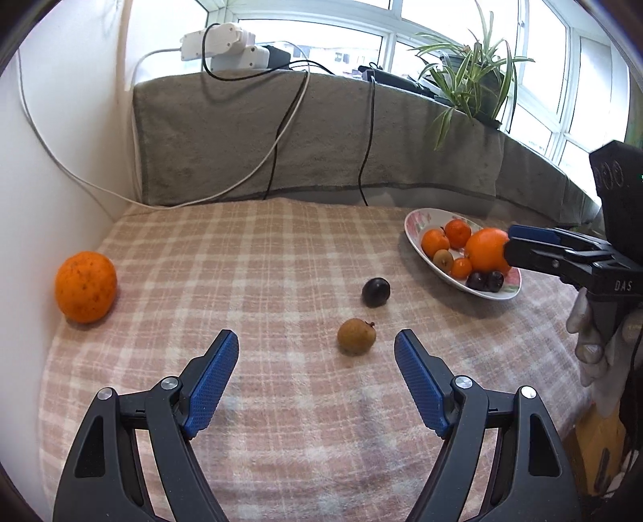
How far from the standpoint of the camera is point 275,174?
0.348m

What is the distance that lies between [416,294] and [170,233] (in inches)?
11.81

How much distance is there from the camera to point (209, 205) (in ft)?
1.071

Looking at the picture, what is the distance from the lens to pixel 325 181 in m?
0.368

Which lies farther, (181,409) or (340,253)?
(340,253)

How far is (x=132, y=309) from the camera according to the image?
182 mm

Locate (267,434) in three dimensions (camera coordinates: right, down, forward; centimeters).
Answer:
(-3.1, 10.7, 13.0)

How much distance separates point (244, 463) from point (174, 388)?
0.091m

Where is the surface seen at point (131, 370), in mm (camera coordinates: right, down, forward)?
(-144, 81, 139)

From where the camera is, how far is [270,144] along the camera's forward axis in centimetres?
31.5

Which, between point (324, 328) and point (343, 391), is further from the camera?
point (324, 328)

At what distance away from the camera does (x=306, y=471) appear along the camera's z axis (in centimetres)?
11.3

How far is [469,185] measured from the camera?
0.378 metres

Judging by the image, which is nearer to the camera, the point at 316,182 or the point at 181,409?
the point at 181,409

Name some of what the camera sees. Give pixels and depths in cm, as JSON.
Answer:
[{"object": "checked cloth", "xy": [249, 257], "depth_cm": 25.7}]

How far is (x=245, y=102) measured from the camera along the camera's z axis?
0.871 ft

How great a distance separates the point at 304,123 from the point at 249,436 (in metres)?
0.356

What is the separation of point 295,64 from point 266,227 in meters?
0.230
